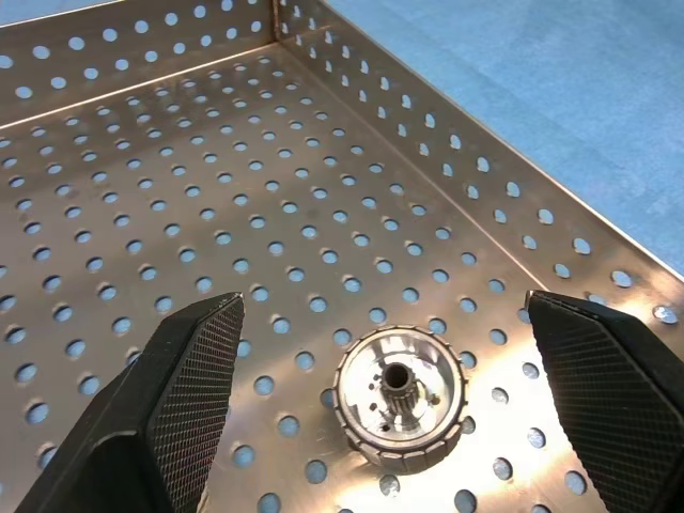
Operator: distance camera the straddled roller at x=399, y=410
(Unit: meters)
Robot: About 0.137 m.
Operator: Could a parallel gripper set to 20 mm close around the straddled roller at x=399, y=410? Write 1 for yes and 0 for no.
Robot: 0
